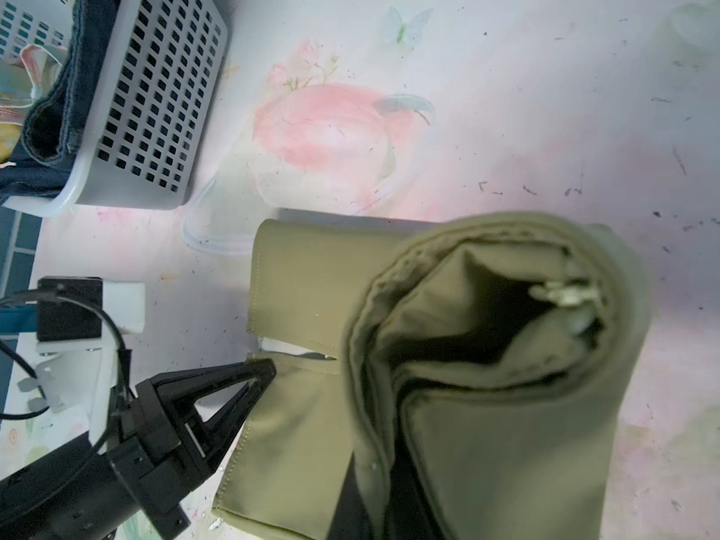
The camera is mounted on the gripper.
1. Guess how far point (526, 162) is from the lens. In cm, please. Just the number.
20.7
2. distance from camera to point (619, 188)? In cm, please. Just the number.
18.2
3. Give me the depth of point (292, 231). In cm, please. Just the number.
24.4
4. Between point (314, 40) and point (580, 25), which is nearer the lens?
point (580, 25)
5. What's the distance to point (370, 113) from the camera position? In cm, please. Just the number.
26.4
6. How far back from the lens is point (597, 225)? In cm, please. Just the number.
18.0
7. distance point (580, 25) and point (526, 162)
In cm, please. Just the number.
9.4
